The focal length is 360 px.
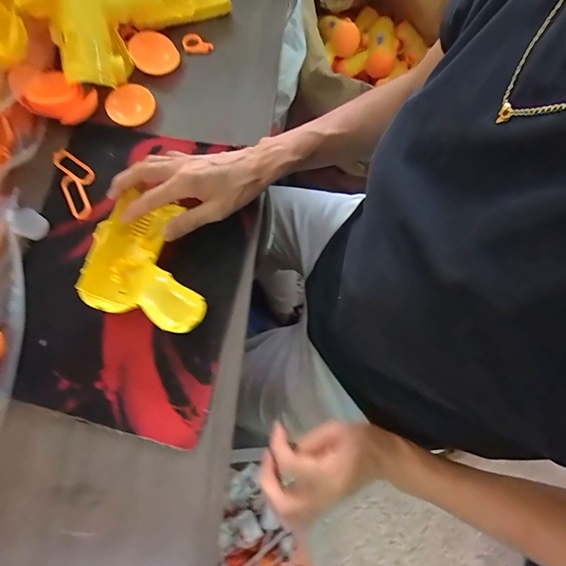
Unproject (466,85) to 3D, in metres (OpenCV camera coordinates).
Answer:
(0.104, -0.112, 0.207)

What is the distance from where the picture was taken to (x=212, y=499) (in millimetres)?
328

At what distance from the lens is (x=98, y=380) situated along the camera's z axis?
1.163 feet

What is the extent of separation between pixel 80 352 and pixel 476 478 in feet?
1.26

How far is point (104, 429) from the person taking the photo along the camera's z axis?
0.34m

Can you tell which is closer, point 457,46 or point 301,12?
point 457,46

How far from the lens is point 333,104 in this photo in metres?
0.66

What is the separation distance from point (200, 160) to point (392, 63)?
598 mm

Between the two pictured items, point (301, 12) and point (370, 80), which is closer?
point (301, 12)

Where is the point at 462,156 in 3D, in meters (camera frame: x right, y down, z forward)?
(0.096, -0.068, 0.196)

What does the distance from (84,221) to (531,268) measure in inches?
16.30

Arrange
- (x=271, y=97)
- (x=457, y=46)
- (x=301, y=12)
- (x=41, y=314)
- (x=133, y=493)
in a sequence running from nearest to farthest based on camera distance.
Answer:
(x=457, y=46), (x=133, y=493), (x=41, y=314), (x=271, y=97), (x=301, y=12)

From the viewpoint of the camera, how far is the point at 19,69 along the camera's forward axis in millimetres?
397

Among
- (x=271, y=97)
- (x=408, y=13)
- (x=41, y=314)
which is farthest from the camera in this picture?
(x=408, y=13)

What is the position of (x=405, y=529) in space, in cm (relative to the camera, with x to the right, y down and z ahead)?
(31.7, 63.7, 94.2)

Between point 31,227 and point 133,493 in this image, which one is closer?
point 133,493

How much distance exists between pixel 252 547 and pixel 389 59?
2.903ft

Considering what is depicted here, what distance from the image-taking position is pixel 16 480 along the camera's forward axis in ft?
1.10

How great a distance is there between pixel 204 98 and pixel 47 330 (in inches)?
12.40

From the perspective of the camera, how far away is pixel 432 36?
0.77 meters

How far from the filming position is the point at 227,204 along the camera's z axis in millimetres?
356

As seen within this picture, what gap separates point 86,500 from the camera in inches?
13.13

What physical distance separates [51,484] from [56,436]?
0.140 feet
